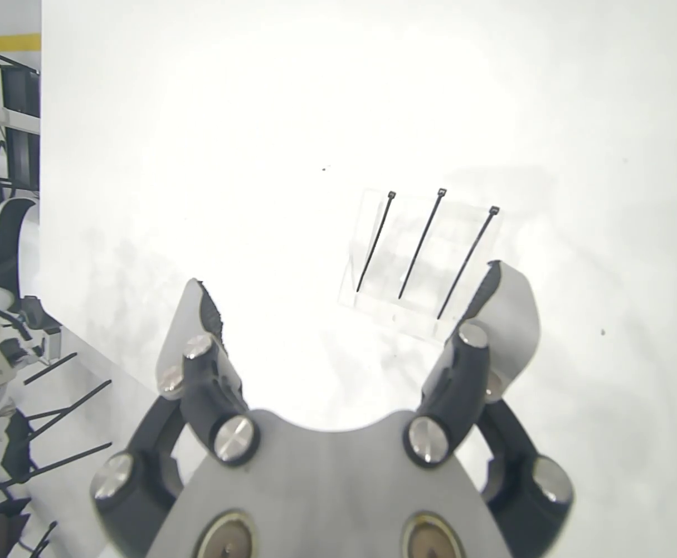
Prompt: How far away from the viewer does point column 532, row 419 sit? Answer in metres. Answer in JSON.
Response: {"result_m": 0.193}

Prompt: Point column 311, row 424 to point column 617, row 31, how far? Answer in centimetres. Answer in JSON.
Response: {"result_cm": 38.7}

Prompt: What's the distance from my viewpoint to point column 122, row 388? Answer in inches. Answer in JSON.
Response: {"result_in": 67.6}

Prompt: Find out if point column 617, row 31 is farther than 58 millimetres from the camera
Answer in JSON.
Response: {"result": true}

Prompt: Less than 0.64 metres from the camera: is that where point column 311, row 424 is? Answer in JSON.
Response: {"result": true}

